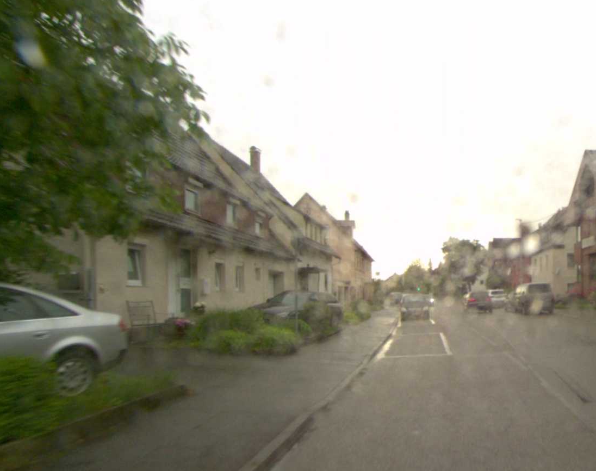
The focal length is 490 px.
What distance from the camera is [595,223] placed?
30143mm

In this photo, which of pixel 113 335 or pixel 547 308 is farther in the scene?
pixel 547 308

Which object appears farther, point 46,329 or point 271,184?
point 271,184

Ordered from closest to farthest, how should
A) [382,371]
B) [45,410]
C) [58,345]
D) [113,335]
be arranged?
1. [45,410]
2. [58,345]
3. [113,335]
4. [382,371]

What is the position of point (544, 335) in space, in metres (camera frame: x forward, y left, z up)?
(15.15, -8.35, -3.33)

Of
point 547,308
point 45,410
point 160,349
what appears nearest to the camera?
point 45,410

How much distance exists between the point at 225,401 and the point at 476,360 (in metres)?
5.86

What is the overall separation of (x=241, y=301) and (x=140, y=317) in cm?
600

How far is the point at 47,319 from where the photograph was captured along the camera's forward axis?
6.68 metres

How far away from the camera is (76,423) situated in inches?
233

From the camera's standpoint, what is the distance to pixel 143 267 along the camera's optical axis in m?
13.9

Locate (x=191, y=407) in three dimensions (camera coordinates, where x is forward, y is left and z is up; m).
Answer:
(7.55, 1.38, -2.44)

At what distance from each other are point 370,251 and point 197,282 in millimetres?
41225

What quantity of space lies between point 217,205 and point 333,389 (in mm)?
11503

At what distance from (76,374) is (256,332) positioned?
572cm

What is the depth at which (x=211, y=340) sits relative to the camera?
38.7 feet

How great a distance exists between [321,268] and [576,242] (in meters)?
24.8

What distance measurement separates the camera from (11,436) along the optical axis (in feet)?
16.3

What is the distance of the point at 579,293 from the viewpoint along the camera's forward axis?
103 ft

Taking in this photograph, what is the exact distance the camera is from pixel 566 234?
4027cm

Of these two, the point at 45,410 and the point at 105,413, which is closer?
the point at 45,410

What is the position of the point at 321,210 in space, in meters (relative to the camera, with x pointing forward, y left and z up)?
(47.70, -2.66, 2.26)

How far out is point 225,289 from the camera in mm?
18203
